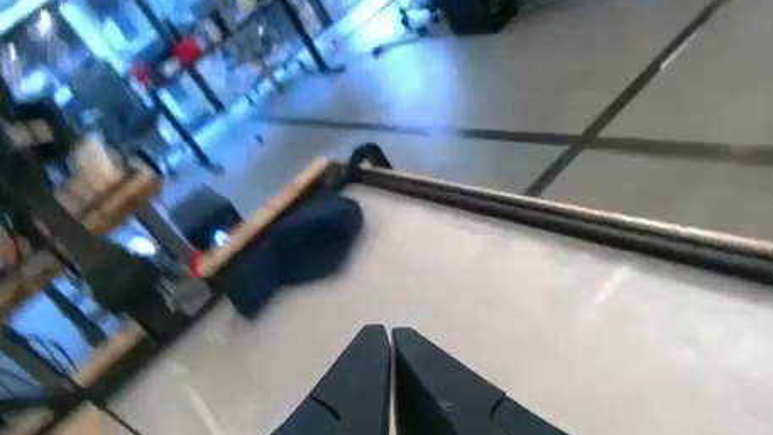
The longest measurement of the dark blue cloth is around 22.0 centimeters.
